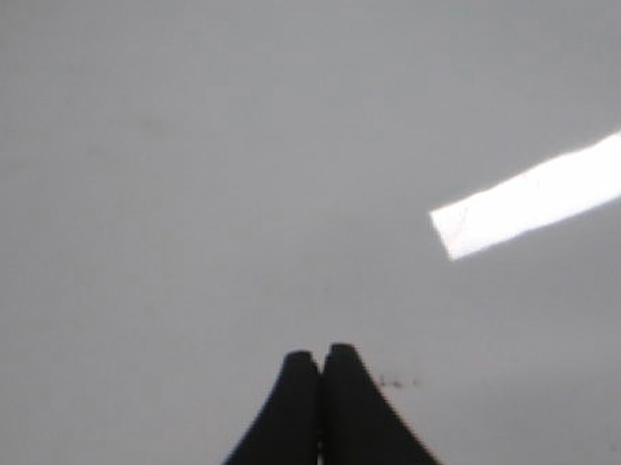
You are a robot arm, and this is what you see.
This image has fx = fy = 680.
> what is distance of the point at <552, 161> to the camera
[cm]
About 30.3 centimeters.
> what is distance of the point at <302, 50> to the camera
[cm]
About 39.5 centimeters.
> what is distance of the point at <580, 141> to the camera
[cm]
About 29.9 centimeters.
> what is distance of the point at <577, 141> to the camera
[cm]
About 30.0 centimeters.
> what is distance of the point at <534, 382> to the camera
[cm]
About 27.5 centimeters.
